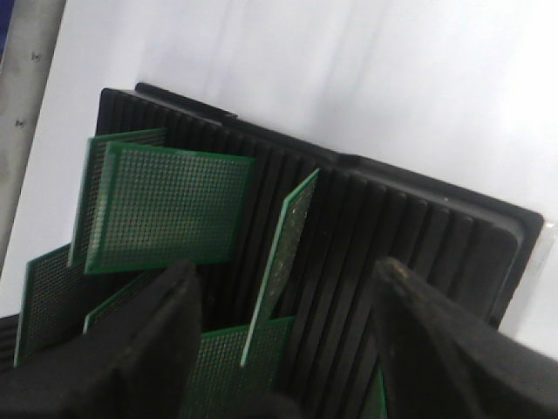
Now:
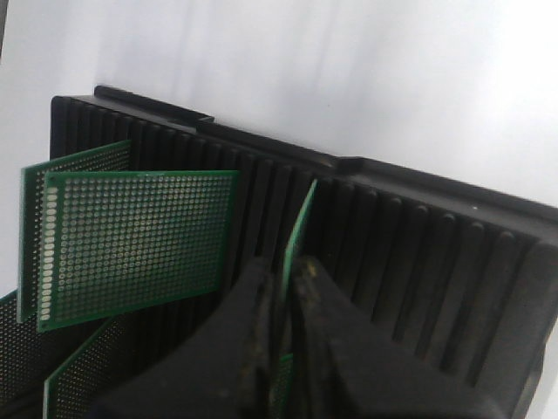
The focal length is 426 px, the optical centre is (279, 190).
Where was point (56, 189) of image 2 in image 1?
[114, 156]
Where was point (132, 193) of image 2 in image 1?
[170, 167]
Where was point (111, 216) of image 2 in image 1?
[151, 183]
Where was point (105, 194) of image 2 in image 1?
[150, 164]
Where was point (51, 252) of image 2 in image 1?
[104, 208]
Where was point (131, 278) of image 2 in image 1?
[161, 239]
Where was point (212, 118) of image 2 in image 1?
[235, 115]
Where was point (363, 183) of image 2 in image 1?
[356, 173]
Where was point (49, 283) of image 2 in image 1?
[99, 233]
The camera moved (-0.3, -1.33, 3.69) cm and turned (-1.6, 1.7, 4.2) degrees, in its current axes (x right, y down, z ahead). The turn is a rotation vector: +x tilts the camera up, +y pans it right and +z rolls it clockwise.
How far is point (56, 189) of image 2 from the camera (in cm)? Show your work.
In image 1: (114, 156)
Lens distortion: small
Without the rotation = (114, 156) rotated by (1.6, -1.7, -4.2) degrees = (96, 156)
Disparity in x = 96 - 56 = 40 px
Pixels from centre = 96 - 279 = -183 px
Depth = (focal length × move right - pixels from centre × move ahead) / disparity = (426 × (-0.3) - (-183) × 3.69) / 40 = (-127.8 - (-675.27)) / 40 = 547.47 / 40 = 13.7 cm
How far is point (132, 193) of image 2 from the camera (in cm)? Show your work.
In image 1: (170, 167)
Lens distortion: small
Without the rotation = (170, 167) rotated by (1.6, -1.7, -4.2) degrees = (154, 163)
Disparity in y = 163 - 193 = -30 px
Pixels from centre = 163 - 190 = -27 px
Depth = (focal length × move down - pixels from centre × move ahead) / disparity = (426 × (-1.33) - (-27) × 3.69) / (-30) = (-566.58 - (-99.63)) / (-30) = -466.95 / (-30) = 15.6 cm
